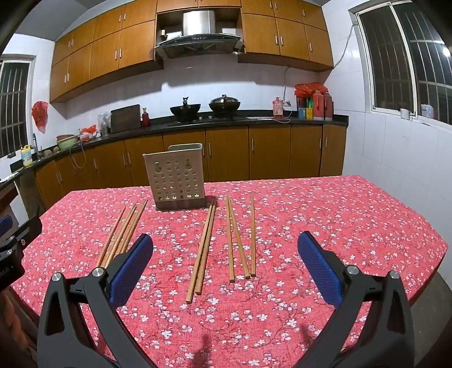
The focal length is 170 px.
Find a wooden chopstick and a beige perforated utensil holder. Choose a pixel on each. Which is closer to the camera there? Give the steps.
Wooden chopstick: pixel (201, 272), depth ≈ 23.5 cm
Beige perforated utensil holder: pixel (175, 171), depth ≈ 37.8 cm
Comparison: 23.5 < 37.8
Closer: wooden chopstick
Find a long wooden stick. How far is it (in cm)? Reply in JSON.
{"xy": [233, 216], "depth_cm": 36.8}
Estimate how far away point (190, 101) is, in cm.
184.7
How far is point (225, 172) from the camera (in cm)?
162.2
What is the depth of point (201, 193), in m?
0.412
